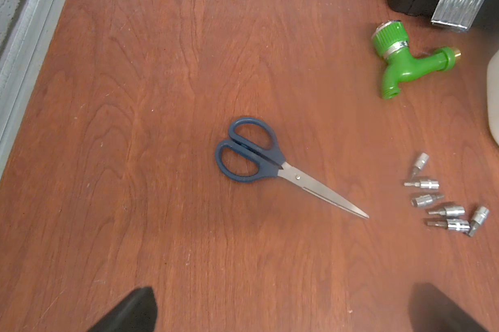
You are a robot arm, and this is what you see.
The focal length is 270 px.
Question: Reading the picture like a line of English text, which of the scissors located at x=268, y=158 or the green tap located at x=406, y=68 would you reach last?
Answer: The green tap.

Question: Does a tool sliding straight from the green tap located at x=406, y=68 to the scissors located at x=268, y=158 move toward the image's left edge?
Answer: Yes.

